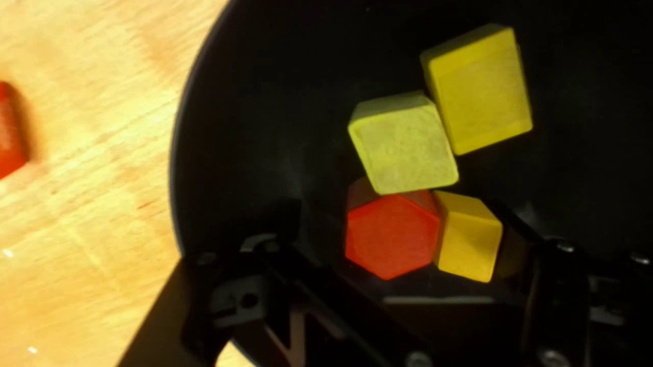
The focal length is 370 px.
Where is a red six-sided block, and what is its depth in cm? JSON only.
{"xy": [392, 238], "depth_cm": 13.3}
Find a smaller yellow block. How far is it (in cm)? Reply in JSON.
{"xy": [470, 247], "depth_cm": 13.0}
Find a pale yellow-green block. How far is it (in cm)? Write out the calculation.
Location: (405, 148)
Edge pixels: (360, 159), (444, 130)
Span in pixels = sqrt((444 - 360)^2 + (159 - 130)^2) = 89 px
Real span: about 2.9 cm
Depth = focal length * real span / span in pixels = 370 * 2.9 / 89 = 12.1 cm
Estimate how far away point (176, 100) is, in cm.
16.3
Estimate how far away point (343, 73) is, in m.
0.14
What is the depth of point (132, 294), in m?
0.21
